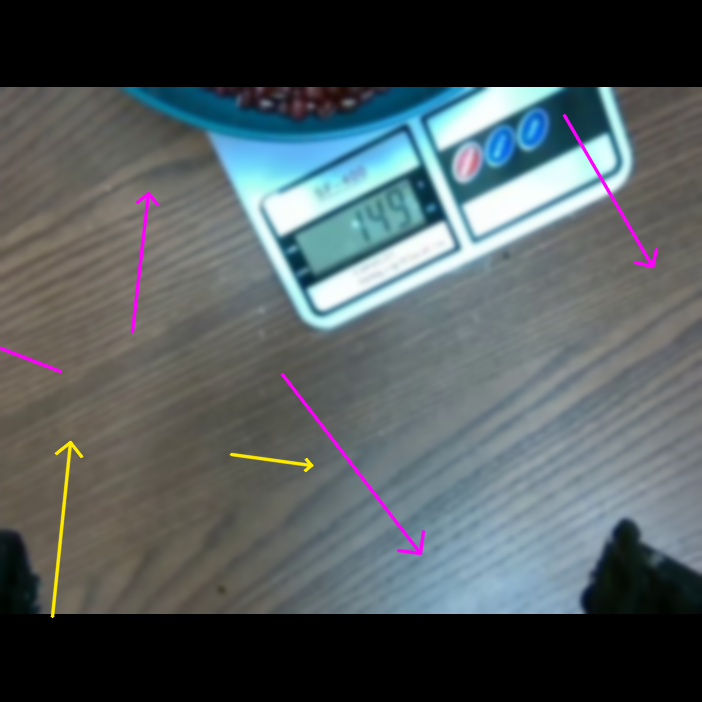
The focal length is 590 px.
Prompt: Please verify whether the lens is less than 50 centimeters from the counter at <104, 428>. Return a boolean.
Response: true

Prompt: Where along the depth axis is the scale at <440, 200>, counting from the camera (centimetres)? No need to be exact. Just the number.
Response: 25

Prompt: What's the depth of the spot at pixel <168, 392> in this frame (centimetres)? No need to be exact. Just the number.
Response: 28

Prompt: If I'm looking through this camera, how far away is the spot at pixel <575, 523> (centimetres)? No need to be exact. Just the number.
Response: 29

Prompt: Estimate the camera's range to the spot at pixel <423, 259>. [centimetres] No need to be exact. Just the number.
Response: 26

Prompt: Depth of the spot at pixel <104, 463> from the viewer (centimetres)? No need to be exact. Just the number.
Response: 28

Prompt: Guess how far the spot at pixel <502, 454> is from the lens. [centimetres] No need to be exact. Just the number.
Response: 29

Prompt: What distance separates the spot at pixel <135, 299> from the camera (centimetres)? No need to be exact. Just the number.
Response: 27

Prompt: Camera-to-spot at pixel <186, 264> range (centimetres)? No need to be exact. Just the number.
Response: 27

